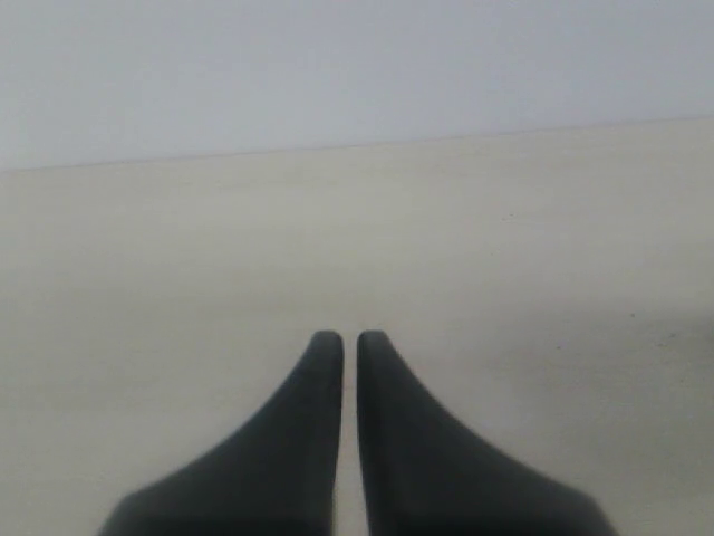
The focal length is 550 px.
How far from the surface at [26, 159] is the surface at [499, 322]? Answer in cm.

It's about 59.9 centimetres.

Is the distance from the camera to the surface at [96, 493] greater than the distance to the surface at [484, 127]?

no

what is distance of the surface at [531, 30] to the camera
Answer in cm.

I'd estimate 58.8 centimetres.

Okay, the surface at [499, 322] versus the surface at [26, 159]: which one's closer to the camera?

The surface at [499, 322] is nearer the lens.

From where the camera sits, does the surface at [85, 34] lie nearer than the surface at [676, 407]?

no

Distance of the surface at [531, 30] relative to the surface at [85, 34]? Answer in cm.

47.2 centimetres

